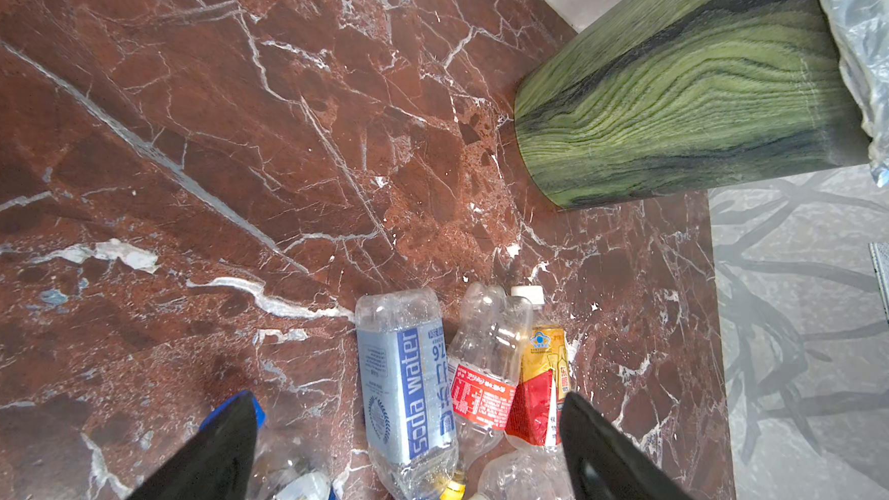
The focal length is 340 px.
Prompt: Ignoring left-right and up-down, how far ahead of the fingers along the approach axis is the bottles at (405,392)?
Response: 9.1 cm.

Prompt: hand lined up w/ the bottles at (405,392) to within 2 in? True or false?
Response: False.

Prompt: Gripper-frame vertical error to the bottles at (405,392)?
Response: Down by 10.6 cm.

